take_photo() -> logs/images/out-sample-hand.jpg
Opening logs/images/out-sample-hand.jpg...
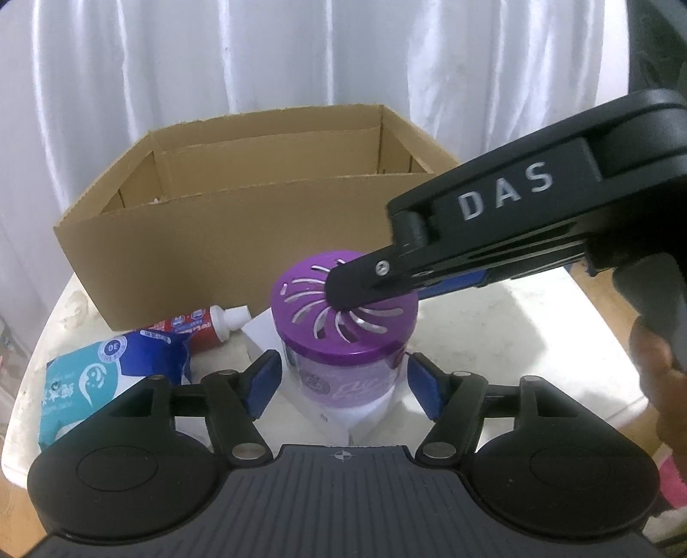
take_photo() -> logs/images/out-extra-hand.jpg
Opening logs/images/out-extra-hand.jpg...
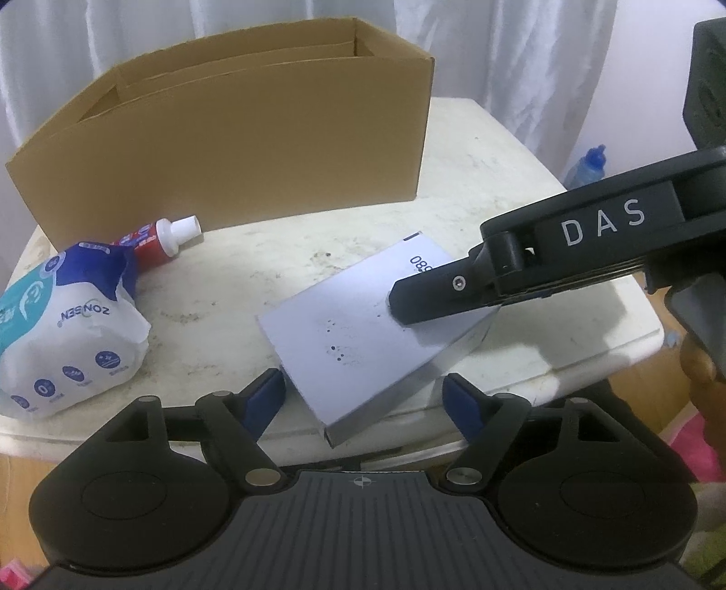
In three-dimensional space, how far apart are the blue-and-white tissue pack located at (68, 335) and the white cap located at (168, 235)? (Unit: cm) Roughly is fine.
10 centimeters
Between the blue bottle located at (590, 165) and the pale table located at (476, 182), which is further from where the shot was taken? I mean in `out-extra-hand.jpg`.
The blue bottle is the farther one.
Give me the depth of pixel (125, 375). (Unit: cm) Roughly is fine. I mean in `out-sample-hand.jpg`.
It's roughly 14 centimeters from the lens.
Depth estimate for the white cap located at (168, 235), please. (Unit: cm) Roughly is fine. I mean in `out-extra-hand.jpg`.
It's about 20 centimeters away.
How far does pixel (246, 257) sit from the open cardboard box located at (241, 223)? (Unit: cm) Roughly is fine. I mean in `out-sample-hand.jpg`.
3 centimeters or so.
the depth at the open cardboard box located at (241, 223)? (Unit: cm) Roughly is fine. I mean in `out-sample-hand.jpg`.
19 centimeters from the camera.
